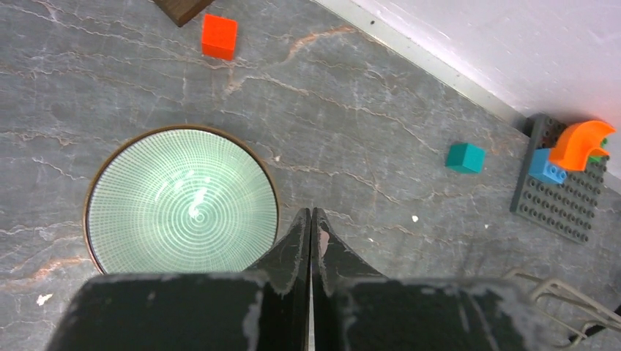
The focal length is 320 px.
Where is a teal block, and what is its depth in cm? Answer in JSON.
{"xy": [466, 155], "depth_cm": 32.4}
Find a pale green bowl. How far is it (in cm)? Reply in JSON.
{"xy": [181, 206], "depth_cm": 20.1}
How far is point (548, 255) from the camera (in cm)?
39.3
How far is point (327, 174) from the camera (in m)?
0.30
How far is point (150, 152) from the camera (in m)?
0.19
